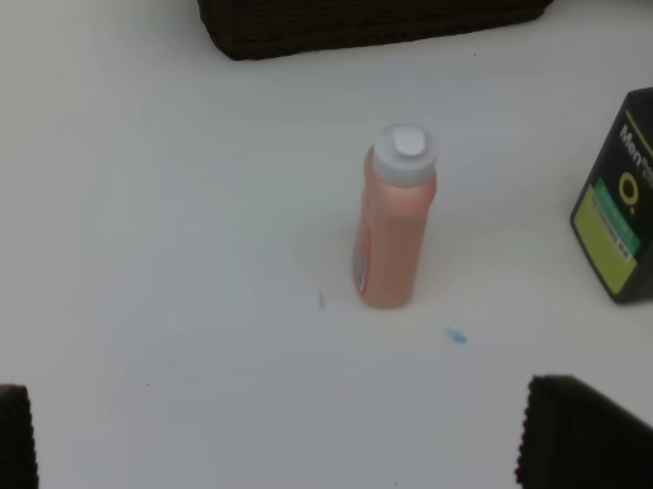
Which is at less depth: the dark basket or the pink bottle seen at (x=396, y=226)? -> the pink bottle
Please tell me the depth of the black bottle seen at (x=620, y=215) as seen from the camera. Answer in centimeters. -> 39.1 cm
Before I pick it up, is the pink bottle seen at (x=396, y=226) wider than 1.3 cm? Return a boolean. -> true
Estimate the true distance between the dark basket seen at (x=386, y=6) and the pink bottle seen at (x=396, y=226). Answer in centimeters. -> 21.2 cm
